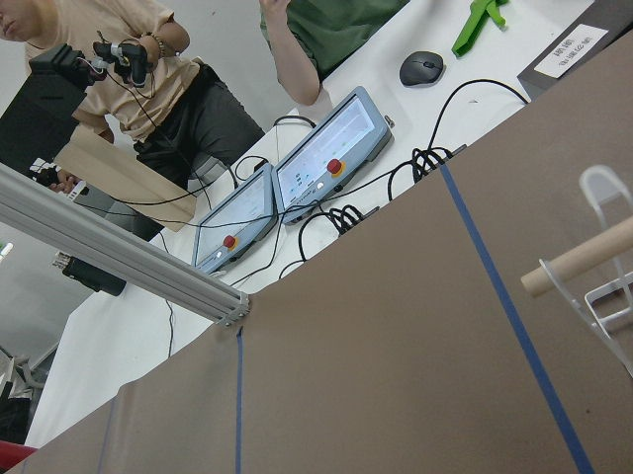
Prompt: How far back from the lens is pixel (217, 118), in inches?
Response: 61.1 in

Prompt: distance from pixel (291, 445) to pixel (160, 400), in inches?
Response: 14.1 in

Prompt: Estimate the distance between the camera and pixel (398, 246). I need it in inches.
Response: 23.1 in

Prompt: ok so pixel (160, 400) and pixel (291, 445), which one is further away from the camera in this shot
Response: Pixel (160, 400)

Prompt: Give the range difference of pixel (20, 139) relative to pixel (294, 234). I need it in inches.
Response: 8.3 in

Prompt: In this picture, how far from the camera is pixel (359, 328), in inches?
Response: 22.2 in

